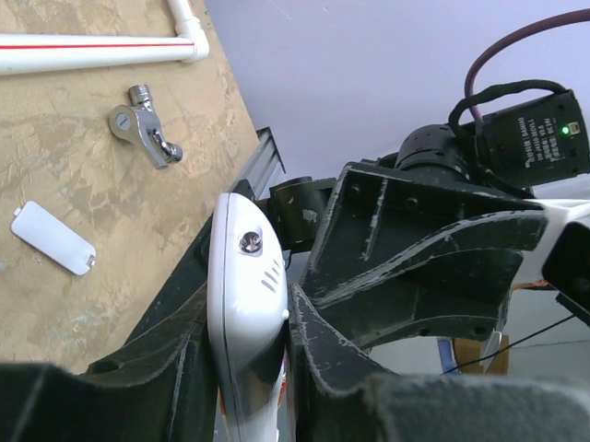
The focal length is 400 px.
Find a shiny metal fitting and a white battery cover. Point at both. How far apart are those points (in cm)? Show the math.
Shiny metal fitting: at (142, 125), depth ≈ 35.6 cm
White battery cover: at (53, 238), depth ≈ 27.4 cm
Difference in the image plane ≈ 10.4 cm
Depth difference = 35.6 - 27.4 = 8.2 cm
Straight-line distance = √(difference in the image plane² + depth difference²) = √(10.4² + 8.2²) = 13.2 cm
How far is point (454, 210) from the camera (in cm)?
19.9
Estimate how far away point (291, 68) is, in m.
0.703
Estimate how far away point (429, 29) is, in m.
0.638
